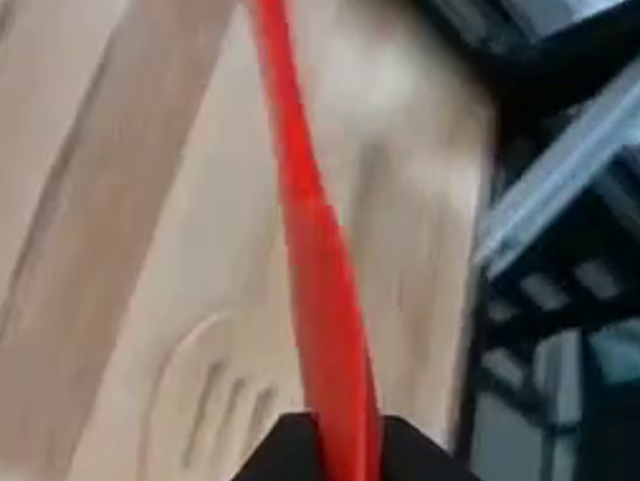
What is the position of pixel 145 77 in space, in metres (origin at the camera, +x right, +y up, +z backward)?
(-0.065, 0.060, -0.305)

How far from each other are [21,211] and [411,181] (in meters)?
0.21

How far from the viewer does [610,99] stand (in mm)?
458

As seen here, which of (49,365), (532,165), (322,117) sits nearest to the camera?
(49,365)

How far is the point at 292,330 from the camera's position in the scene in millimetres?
328

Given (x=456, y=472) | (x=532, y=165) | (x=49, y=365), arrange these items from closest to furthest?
1. (x=456, y=472)
2. (x=49, y=365)
3. (x=532, y=165)

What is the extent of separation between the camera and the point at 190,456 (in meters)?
0.28

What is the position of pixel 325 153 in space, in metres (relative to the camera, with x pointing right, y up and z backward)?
(0.001, 0.038, -0.370)

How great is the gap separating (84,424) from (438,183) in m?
0.24

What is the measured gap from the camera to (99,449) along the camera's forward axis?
253 millimetres

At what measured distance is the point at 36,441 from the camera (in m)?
0.24

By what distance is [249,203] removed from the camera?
33.0 centimetres

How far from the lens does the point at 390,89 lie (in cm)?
42.1

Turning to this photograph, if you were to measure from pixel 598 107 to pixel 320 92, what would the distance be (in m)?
0.17

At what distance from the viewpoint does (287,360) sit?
32.2 cm

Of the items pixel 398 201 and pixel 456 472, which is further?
pixel 398 201

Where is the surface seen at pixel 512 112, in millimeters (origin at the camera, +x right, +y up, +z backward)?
(112, 74, -503)

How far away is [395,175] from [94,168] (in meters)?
0.17

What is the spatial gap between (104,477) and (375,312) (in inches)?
6.22

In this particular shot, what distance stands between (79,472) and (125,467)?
0.02 metres

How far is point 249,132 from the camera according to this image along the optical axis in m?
0.34

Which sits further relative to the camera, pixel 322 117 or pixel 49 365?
pixel 322 117
